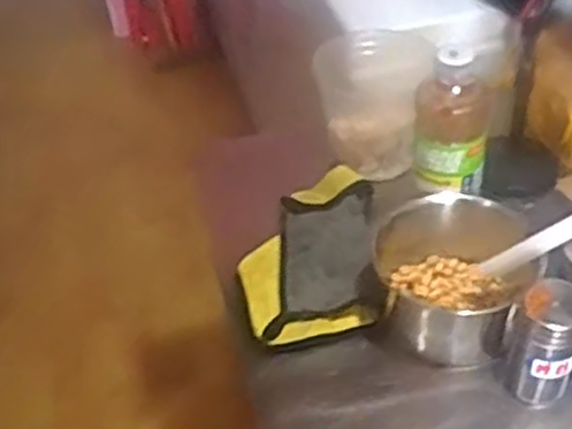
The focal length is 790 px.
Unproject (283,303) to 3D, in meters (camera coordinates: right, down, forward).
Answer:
(-0.001, 0.102, 0.885)

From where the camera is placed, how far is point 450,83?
80.6 cm

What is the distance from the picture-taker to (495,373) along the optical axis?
2.675 ft

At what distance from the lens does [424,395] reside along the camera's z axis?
0.80 m

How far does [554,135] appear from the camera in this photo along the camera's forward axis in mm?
1035

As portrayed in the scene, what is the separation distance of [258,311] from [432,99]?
295 mm

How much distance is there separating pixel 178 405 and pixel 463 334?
1.04m

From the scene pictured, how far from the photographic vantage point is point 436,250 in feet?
3.04

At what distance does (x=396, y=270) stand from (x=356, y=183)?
0.15 metres

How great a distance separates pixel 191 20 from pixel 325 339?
2240mm

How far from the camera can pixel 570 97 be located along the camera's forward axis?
102.8 cm

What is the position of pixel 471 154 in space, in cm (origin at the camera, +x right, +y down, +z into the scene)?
(19.9, -6.2, 84.1)

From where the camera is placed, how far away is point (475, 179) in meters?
0.86

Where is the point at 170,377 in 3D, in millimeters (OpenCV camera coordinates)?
(-264, 383, 1823)

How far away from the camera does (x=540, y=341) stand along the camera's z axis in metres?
0.72

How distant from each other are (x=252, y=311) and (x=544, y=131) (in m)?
0.47

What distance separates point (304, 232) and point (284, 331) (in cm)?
14.0

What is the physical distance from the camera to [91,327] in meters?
2.09
